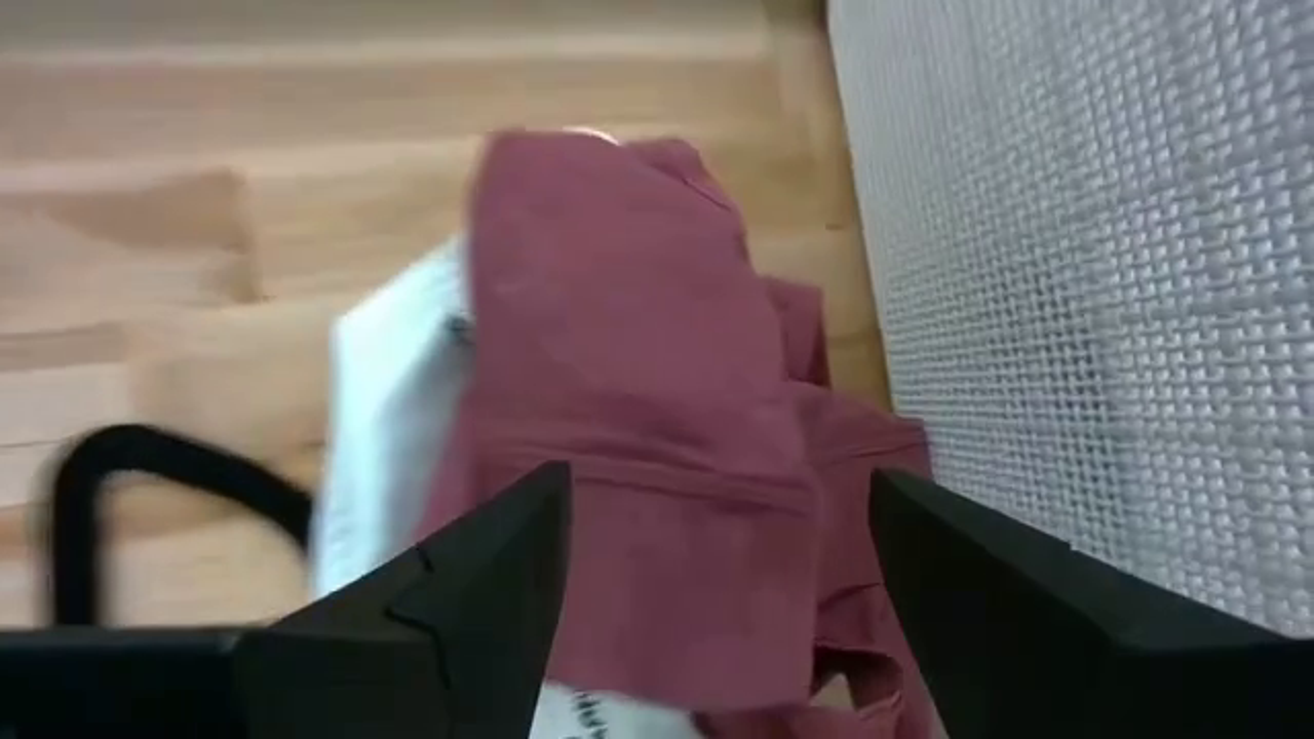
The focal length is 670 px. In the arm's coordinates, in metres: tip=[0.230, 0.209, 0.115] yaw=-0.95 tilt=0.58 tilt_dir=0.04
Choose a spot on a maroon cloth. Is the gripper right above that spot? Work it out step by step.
Maroon cloth: pixel (639, 411)
Going straight down, the gripper lands at: (644, 482)
Offset right in the picture ~ -0.001 m
Offset up in the picture ~ 0.016 m
Picture right, in the arm's axes = (cos(yaw), sin(yaw)) = (cos(-0.95), sin(-0.95)) = (0.582, -0.813)
Picture up, in the arm's axes = (-sin(yaw), cos(yaw)) = (0.813, 0.582)
Move = offset right * picture right + offset up * picture up = -0.001 * (0.582, -0.813) + 0.016 * (0.813, 0.582) = (0.012, 0.010) m
New position = tip + move = (0.230, 0.209) + (0.012, 0.010) = (0.242, 0.219) m
Length of the move = sqrt(0.012**2 + 0.010**2) = 0.016 m
Lined up (within 0.02 m)? 0.016 < 0.02, so yes
